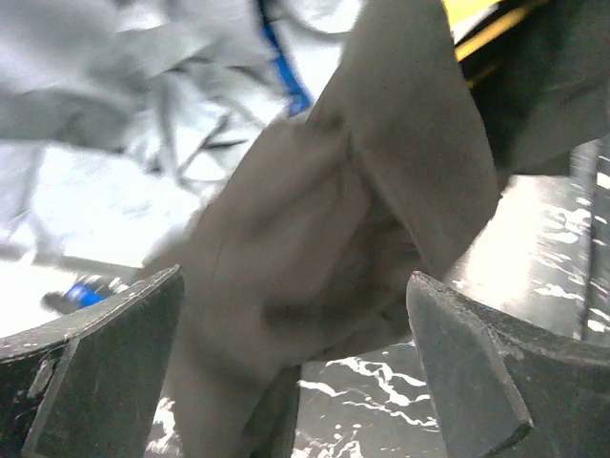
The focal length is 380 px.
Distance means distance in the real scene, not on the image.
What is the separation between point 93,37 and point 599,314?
1.978 feet

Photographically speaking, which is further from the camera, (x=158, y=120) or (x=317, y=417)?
(x=317, y=417)

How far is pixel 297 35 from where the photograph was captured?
0.451 m

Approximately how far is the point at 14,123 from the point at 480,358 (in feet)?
1.483

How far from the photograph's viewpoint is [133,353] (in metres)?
0.105

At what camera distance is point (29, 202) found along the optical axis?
1.393 ft

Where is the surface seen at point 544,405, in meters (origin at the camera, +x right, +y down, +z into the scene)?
(0.043, 0.031, 0.065)

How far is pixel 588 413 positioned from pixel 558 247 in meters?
0.459

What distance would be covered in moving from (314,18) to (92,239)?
0.401m

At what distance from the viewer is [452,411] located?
0.104 metres

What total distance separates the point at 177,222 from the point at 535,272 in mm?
450

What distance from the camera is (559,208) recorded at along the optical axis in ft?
1.437

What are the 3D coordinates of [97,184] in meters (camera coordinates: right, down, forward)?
(-0.240, -0.056, 0.445)

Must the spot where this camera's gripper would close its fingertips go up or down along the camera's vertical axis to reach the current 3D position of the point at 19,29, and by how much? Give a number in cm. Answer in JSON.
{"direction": "up", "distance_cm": 18.0}

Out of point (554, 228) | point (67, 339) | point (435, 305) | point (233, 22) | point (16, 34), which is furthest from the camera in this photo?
point (554, 228)

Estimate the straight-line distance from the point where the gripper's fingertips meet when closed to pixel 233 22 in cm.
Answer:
33.2

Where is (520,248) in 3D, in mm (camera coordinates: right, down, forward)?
(266, 20, 443)

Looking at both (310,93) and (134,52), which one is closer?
(134,52)

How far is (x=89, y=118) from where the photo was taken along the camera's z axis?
0.444 meters

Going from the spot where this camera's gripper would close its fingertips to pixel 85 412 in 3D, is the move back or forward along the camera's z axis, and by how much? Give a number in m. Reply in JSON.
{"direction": "back", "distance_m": 0.067}

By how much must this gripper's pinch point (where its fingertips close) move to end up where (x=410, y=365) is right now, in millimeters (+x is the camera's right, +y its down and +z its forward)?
(140, 146, 309)

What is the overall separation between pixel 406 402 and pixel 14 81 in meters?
0.537

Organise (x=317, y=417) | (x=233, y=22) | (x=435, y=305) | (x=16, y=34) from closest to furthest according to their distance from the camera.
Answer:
(x=435, y=305) < (x=16, y=34) < (x=233, y=22) < (x=317, y=417)

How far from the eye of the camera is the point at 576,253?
42.9 centimetres

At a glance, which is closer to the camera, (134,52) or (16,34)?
(16,34)

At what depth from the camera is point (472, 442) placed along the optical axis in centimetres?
9.2

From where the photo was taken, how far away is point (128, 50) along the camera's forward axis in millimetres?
382
